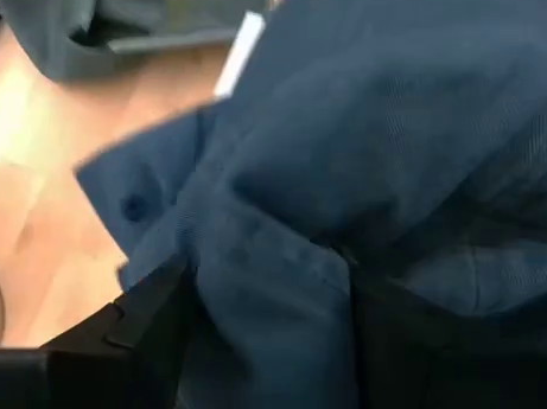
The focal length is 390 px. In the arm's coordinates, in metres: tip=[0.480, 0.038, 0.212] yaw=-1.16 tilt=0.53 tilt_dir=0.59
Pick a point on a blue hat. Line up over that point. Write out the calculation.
Blue hat: at (405, 136)
Going straight down, the gripper lands at: (253, 266)
Error right in the image ≈ 0.037 m
Error up in the image ≈ 0.031 m
Image right, in the arm's axes = (cos(yaw), sin(yaw)) = (cos(-1.16), sin(-1.16)) = (0.399, -0.917)
Image up, in the arm's axes = (-sin(yaw), cos(yaw)) = (0.917, 0.399)
Move = error right × image right + error up × image up = 0.037 × (0.399, -0.917) + 0.031 × (0.917, 0.399) = (0.043, -0.022) m
New position = tip + move = (0.480, 0.038) + (0.043, -0.022) = (0.523, 0.016) m
Distance to move = √(0.043² + (-0.022)²) = 0.048 m
Lined up before moving (within 0.02 m)? 0.048 ≥ 0.02, so no
